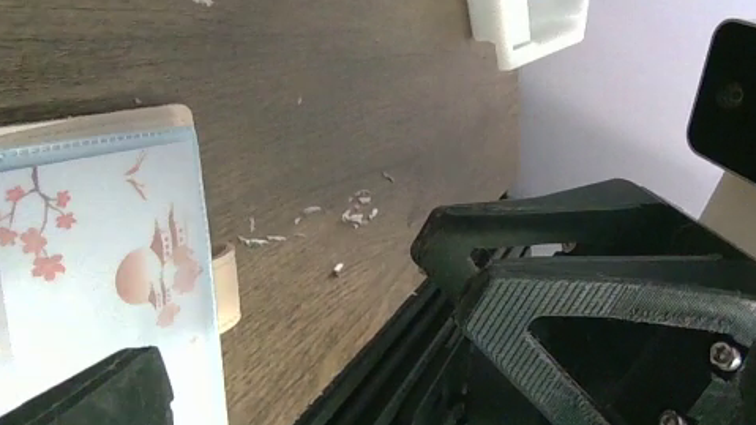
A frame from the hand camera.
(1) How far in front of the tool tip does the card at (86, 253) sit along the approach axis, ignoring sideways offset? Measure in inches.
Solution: approx. 1.5 in
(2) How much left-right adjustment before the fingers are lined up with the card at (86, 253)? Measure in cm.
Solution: left: 7.9 cm
